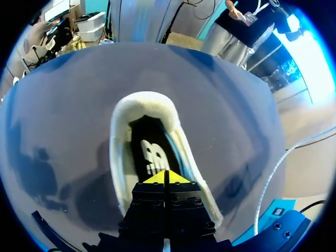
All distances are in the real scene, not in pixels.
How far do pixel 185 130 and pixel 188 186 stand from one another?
5.08 inches

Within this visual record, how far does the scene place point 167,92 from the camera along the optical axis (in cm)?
21.1

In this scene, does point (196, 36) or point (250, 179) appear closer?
point (250, 179)

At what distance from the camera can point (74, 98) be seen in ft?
0.51

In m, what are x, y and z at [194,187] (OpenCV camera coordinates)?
(0.021, 0.046, 0.076)

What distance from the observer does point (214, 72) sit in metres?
0.27

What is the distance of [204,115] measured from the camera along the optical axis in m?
0.22

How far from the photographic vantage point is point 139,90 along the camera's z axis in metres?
0.20

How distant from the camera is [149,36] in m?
0.45

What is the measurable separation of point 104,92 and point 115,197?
0.18 m

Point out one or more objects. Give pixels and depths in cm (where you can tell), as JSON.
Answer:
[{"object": "dark insole", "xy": [153, 154], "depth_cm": 12.2}, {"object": "padded collar", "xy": [144, 102]}]

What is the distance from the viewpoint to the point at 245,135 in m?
0.25

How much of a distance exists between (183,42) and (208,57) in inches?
67.55

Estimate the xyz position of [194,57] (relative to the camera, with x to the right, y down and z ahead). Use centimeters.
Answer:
(7.7, -20.6, 26.9)

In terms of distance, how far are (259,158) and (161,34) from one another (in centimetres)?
78.9

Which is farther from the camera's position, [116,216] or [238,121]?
[238,121]

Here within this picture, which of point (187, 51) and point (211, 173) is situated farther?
point (187, 51)

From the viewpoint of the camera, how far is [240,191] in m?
0.20
